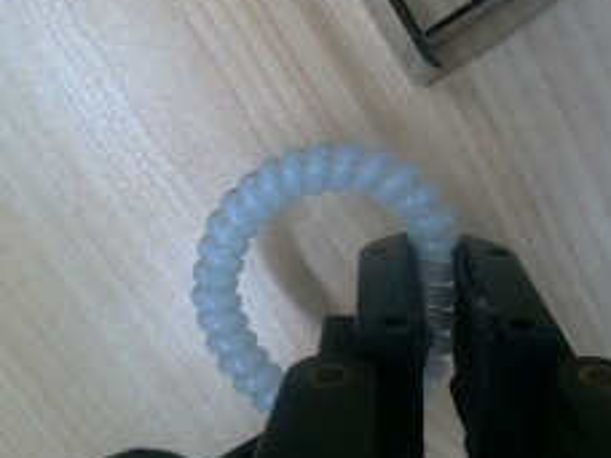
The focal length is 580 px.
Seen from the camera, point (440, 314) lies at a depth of 10.0cm.
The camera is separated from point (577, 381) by 6.6cm.
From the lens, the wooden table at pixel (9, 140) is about 14.5cm away.
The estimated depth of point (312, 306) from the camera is 14.5cm.
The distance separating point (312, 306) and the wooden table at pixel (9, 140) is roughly 8.0cm.
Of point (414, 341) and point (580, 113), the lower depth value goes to point (414, 341).
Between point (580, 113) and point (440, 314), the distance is 6.9cm.
